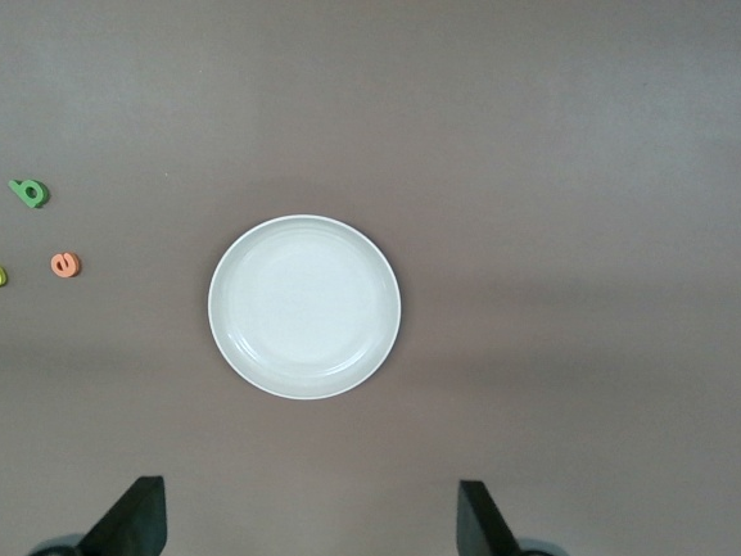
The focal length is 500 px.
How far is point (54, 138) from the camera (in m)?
0.49
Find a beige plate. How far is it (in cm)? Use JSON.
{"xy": [305, 307], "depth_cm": 53.5}
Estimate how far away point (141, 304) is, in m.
0.54
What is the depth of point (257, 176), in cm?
50.1
